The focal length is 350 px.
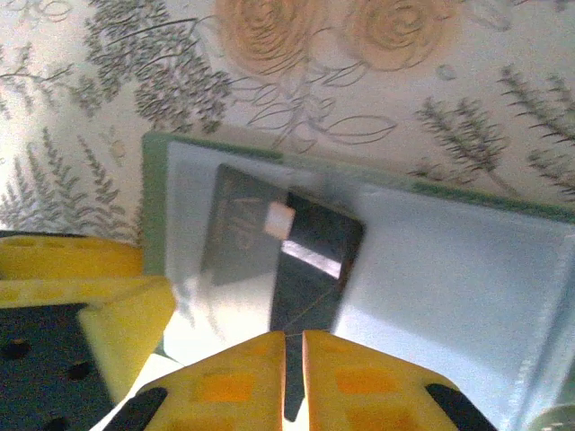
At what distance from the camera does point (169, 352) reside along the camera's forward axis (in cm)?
15.9

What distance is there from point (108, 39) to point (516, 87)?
0.151m

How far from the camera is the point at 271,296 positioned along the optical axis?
0.119 m

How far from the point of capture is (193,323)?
144 mm

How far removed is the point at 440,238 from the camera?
0.304 ft

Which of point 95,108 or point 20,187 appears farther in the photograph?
point 20,187

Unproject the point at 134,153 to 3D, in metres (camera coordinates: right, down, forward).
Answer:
(-0.068, -0.027, 0.153)

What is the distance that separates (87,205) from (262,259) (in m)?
0.113

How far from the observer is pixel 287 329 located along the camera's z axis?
119 mm

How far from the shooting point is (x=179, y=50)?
0.130 m

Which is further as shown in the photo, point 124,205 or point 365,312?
point 124,205

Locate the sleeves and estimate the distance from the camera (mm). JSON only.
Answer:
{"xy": [449, 269], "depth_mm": 93}

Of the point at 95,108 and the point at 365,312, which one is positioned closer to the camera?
the point at 365,312

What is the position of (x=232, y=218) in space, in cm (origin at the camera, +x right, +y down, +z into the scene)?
(-2.0, 0.1, 12.0)

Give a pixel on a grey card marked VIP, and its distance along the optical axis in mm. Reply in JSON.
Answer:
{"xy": [238, 233], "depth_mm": 120}

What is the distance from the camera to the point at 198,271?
135 mm

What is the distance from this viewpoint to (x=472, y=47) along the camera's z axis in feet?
0.290

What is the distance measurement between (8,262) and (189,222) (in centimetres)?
7.1

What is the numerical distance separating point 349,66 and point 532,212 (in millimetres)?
63

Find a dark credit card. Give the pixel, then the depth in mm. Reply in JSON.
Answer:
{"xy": [314, 261], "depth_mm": 108}
